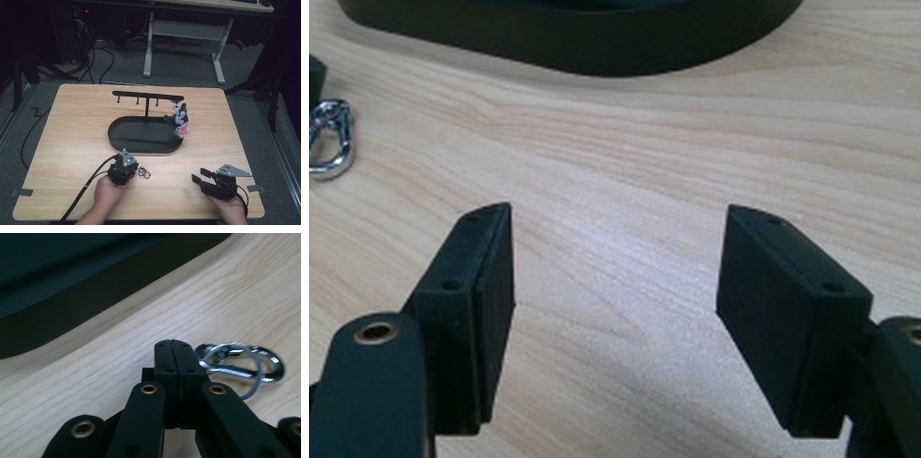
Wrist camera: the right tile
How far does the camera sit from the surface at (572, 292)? 15.7 cm
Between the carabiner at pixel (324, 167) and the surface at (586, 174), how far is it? 11.5 cm
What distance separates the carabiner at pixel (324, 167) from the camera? 20.9 cm
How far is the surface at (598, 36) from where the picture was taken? 20.5 cm
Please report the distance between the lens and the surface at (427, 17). 25.2 cm
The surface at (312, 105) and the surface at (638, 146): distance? 16.4 cm
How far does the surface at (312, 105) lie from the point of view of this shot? 23.8 cm
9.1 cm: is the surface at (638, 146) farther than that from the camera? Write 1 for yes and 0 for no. 1
